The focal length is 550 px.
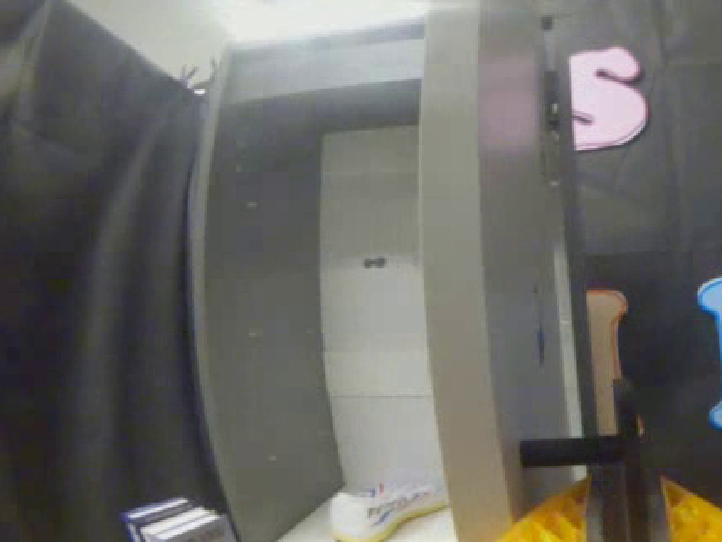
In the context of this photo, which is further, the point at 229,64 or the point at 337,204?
the point at 337,204

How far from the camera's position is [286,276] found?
29.00 inches

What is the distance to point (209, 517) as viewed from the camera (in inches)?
32.46

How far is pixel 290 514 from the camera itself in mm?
617

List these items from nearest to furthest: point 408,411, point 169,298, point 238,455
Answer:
point 238,455, point 408,411, point 169,298

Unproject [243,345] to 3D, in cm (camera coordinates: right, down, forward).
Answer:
(-13.9, 9.1, 61.1)

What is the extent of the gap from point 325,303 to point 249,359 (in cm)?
23.8

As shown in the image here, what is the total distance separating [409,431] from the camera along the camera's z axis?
0.777m

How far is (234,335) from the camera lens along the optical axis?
59.7cm

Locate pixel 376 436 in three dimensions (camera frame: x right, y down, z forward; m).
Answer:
(0.006, 0.274, 0.793)

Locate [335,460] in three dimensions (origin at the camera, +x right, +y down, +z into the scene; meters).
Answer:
(-0.061, 0.314, 0.792)

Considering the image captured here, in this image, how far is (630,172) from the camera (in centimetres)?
83.1

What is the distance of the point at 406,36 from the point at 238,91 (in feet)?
0.668

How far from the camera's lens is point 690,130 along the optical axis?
0.783 m

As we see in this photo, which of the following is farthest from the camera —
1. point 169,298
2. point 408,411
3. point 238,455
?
point 169,298

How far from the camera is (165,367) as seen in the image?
3.838 ft

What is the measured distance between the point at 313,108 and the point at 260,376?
0.368 meters

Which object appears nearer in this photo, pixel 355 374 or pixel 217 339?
pixel 217 339

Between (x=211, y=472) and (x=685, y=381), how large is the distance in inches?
41.66

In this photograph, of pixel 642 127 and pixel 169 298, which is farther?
pixel 169 298

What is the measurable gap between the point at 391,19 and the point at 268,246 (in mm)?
335

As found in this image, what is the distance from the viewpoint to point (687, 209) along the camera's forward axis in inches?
30.90

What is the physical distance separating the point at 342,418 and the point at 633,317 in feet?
1.675
